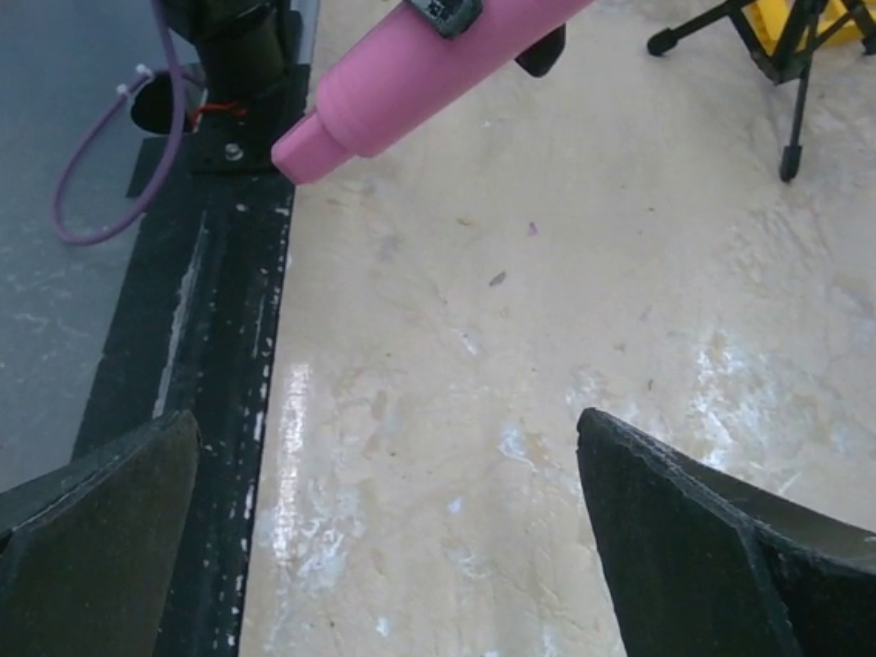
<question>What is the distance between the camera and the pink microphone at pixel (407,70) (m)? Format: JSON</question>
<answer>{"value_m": 0.193}</answer>
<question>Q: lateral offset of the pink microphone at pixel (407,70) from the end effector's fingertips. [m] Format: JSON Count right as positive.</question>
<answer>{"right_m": 0.007}</answer>
